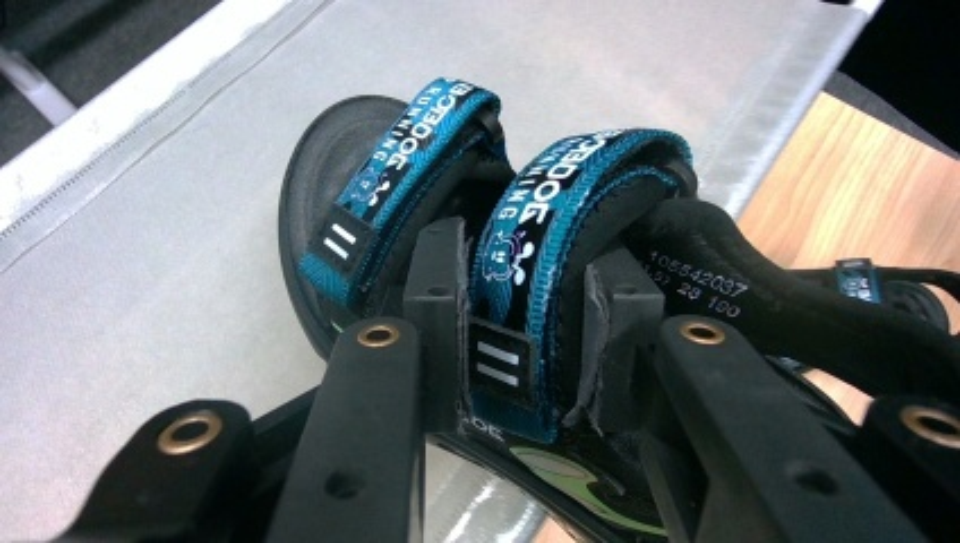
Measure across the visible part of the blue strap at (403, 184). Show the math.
Real size ≈ 7.1 cm
Opposite edges: (309, 278), (492, 96)
Size in pixels = √((492 − 309)² + (278 − 96)²) = 258 px
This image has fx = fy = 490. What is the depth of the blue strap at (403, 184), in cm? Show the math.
Depth = focal length × real size ÷ size in pixels = 490 × 7.1 ÷ 258 = 13.5 cm
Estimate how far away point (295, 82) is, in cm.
23.7
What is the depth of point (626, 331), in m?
0.09
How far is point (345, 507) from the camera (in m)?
0.05
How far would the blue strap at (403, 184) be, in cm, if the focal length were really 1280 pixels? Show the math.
Depth = focal length × real size ÷ size in pixels = 1280 × 7.1 ÷ 258 = 35.2 cm
